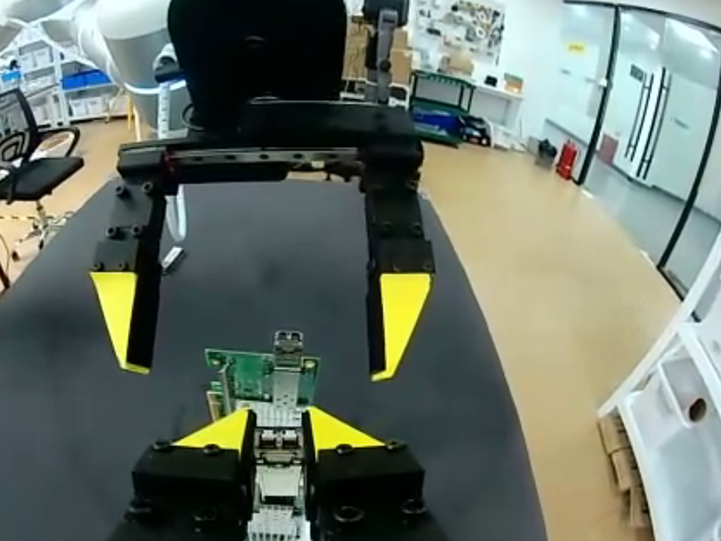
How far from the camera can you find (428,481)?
284 millimetres

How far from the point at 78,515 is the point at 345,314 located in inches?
14.13

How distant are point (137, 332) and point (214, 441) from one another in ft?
0.19

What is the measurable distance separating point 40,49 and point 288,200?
16.191 ft

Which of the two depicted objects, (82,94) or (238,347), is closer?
(238,347)

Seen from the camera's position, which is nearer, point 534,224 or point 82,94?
point 534,224

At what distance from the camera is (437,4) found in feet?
10.47

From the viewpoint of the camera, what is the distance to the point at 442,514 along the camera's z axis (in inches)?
10.20

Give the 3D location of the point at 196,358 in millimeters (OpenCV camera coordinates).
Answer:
(-169, 92, 348)

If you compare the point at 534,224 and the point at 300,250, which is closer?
the point at 300,250

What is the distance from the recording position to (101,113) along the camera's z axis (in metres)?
3.32

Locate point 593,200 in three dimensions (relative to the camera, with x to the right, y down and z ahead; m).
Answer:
(2.487, -0.730, 3.244)

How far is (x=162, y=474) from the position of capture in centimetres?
6.4

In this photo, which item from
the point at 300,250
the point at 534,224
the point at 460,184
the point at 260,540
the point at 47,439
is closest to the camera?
the point at 260,540

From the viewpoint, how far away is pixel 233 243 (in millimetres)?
515

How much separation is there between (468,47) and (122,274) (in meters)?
4.43

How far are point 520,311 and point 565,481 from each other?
862mm

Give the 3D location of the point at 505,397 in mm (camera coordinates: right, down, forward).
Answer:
(165, 137, 367)

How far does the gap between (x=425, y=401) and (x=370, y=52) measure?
2.36 meters

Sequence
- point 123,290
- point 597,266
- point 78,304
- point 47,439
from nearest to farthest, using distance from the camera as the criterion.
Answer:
point 123,290 < point 47,439 < point 78,304 < point 597,266

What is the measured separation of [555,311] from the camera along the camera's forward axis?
1712 millimetres

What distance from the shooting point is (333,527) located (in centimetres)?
6.2

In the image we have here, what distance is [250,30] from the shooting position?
0.11 metres
